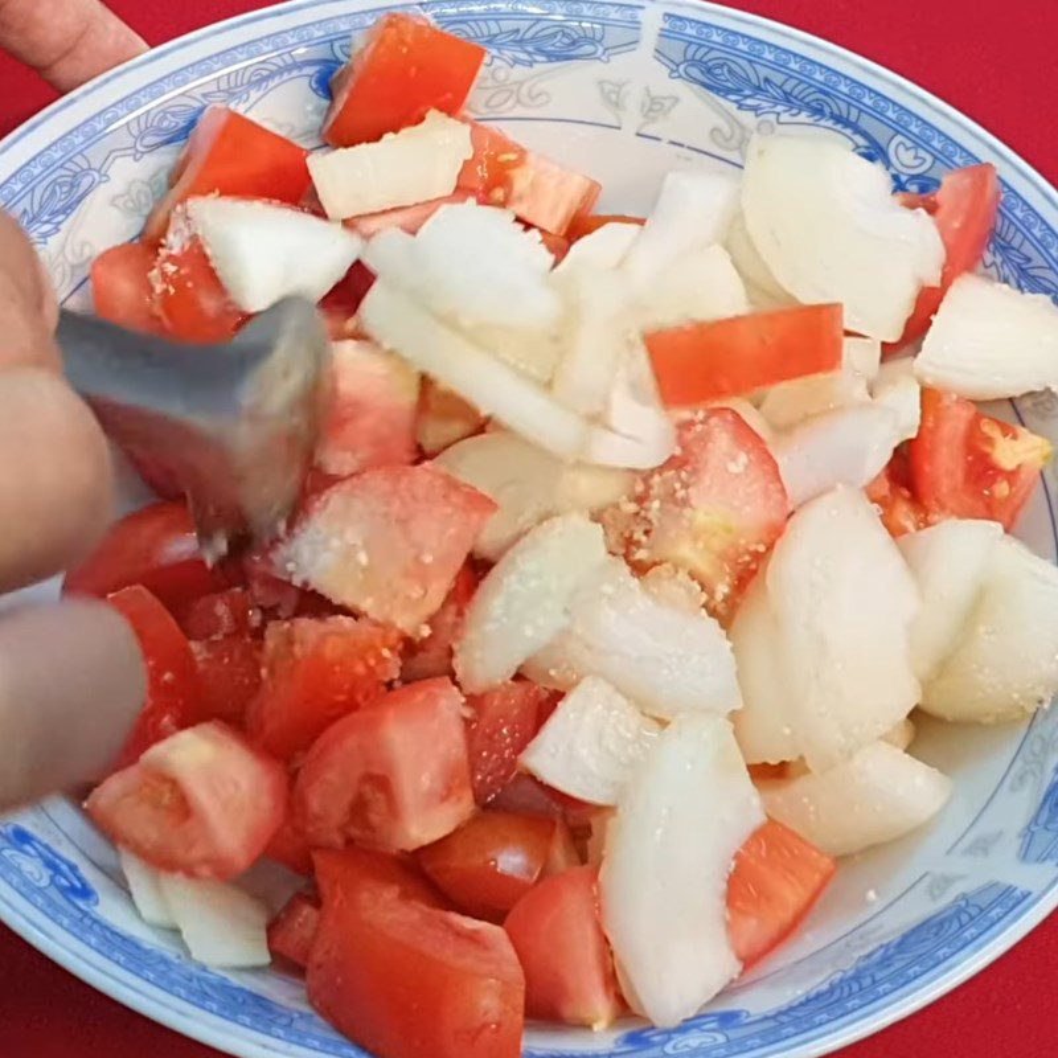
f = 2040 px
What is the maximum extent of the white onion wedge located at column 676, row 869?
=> 57 millimeters
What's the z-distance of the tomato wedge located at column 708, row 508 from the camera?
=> 412 millimeters
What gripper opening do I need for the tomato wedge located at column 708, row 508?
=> 31 millimeters
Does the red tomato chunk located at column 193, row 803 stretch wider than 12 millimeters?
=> Yes
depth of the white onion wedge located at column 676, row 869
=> 376 millimeters
